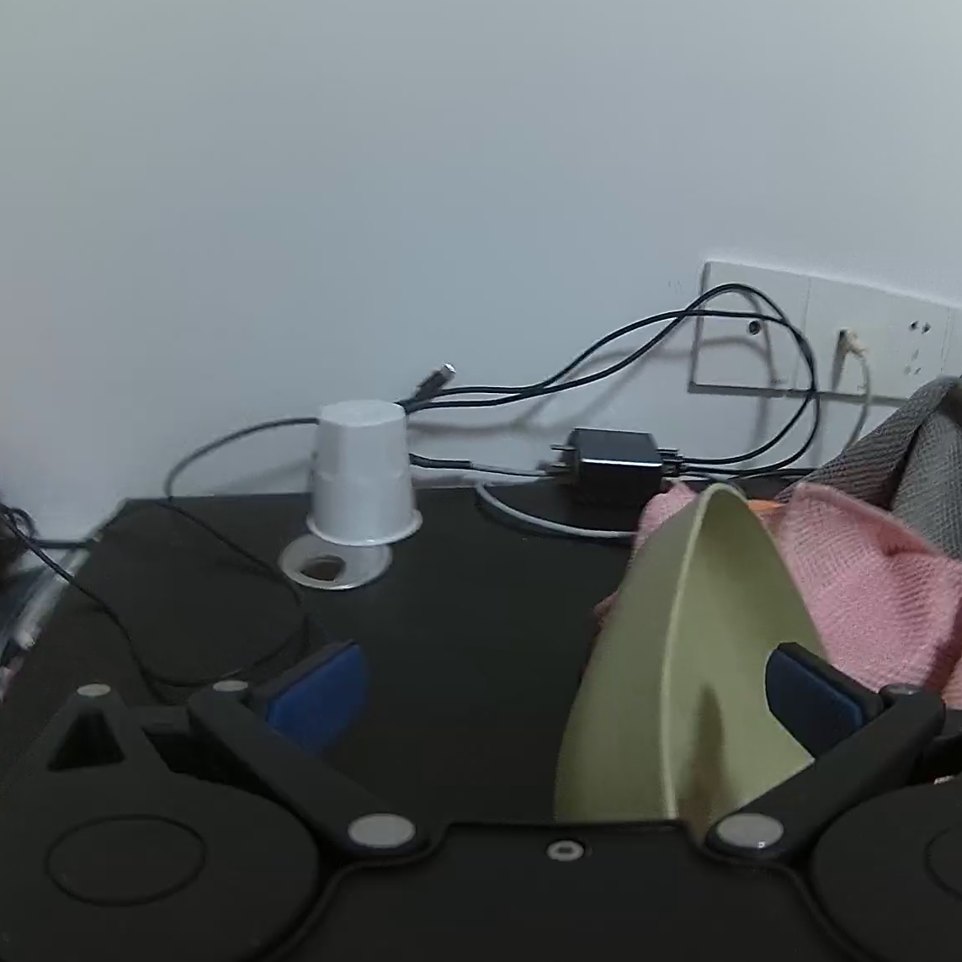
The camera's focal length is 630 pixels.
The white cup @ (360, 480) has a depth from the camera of 0.331 m.
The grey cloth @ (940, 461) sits 0.317 m from the camera.
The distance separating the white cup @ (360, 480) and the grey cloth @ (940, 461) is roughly 0.330 m.
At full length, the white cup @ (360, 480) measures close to 0.083 m.
